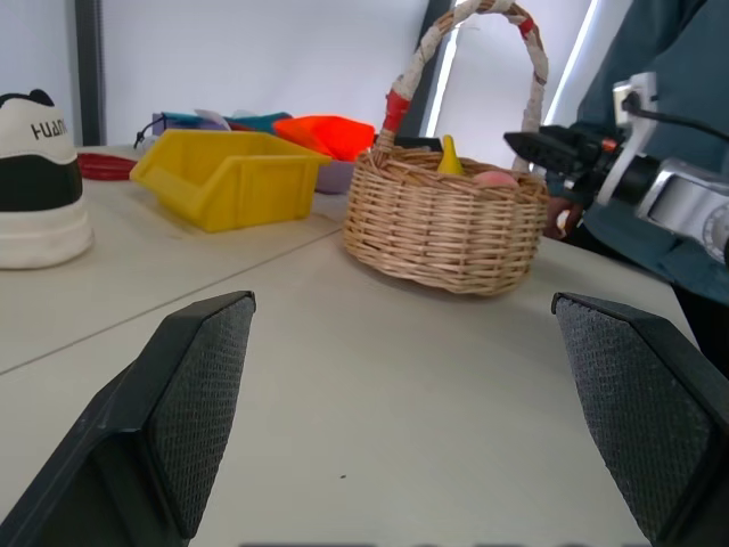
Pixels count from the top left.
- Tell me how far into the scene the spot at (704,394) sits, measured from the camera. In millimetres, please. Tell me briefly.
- The spot at (704,394) lies at roughly 61 mm from the camera.
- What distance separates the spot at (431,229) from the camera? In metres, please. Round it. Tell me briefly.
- The depth of the spot at (431,229) is 0.39 m.
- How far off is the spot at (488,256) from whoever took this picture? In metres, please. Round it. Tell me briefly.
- The spot at (488,256) sits 0.39 m from the camera.
